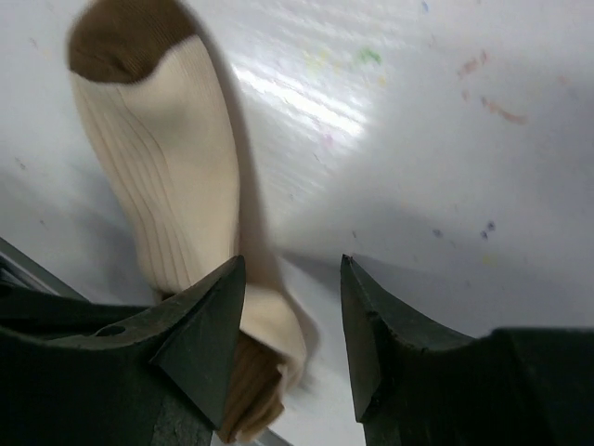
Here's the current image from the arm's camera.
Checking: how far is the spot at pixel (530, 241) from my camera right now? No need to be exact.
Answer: 12 cm
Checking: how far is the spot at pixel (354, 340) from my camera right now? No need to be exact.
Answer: 11 cm
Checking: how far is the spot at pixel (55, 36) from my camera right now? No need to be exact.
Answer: 17 cm
